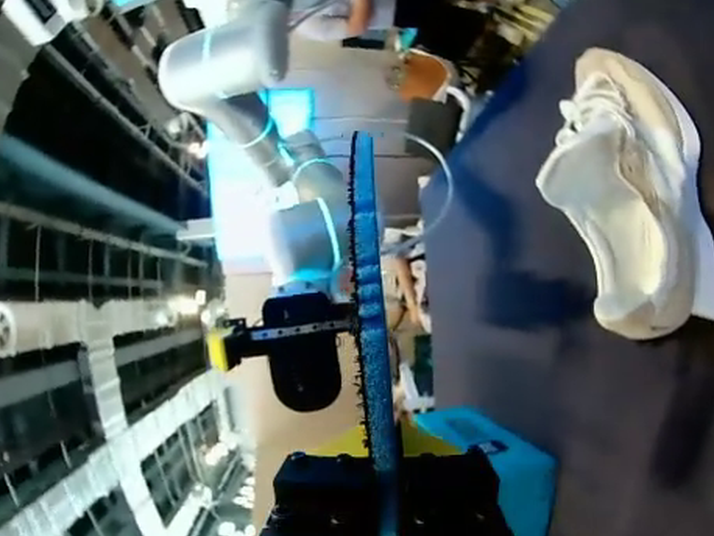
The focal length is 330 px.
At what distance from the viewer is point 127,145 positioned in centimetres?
423.5

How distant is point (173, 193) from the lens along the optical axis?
5.751 meters

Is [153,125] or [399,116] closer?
[399,116]

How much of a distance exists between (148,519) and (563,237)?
237.91 inches

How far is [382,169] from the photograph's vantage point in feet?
7.239

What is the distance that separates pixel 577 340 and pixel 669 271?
0.233 meters

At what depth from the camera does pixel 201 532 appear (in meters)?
4.416

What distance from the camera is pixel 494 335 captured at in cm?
59.1

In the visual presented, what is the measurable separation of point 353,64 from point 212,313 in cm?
598.2

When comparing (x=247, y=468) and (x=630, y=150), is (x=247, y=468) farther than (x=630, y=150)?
Yes

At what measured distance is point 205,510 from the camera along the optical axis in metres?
4.872

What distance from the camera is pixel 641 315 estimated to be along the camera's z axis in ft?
0.526

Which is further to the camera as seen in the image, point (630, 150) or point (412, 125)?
point (412, 125)

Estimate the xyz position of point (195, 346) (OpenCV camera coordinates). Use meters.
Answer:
(-3.513, 1.612, 6.372)

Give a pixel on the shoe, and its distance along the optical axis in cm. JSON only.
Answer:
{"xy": [636, 211], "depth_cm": 20.9}

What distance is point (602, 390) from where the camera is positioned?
0.290 metres

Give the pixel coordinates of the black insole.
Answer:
(370, 349)

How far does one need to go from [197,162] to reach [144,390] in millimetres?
4607

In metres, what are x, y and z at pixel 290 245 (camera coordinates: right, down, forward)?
(-0.088, -0.030, 0.432)
